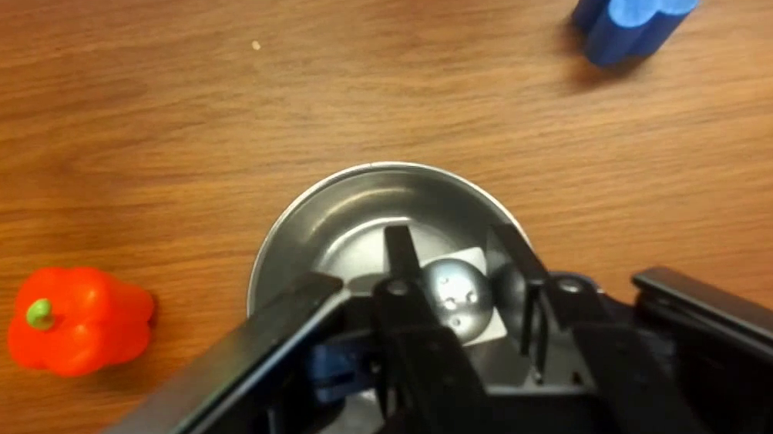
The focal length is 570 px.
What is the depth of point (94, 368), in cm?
24.9
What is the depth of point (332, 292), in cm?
12.4
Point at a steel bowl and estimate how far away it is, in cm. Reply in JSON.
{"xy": [324, 237], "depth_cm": 27.1}
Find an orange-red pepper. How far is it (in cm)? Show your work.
Pixel: (77, 332)
Opposite edges: (15, 308), (149, 338)
Size in the image = √((149 − 15)² + (338 − 308)²) = 137 px
Real size ≈ 6.1 cm
Distance = focal length × real size / size in the image = 570 × 6.1 / 137 = 25.4 cm
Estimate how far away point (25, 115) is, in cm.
32.6
